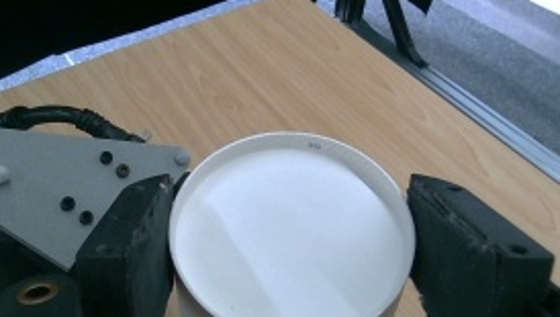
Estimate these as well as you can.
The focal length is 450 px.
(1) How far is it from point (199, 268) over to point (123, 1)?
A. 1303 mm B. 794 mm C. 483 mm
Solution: A
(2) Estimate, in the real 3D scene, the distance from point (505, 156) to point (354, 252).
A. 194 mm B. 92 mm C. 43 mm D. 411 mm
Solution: D
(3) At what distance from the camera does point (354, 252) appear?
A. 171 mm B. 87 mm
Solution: B
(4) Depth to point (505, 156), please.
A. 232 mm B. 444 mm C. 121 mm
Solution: B
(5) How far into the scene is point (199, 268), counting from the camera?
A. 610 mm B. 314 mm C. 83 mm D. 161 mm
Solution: C
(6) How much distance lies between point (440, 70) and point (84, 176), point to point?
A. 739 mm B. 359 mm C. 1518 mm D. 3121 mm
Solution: C
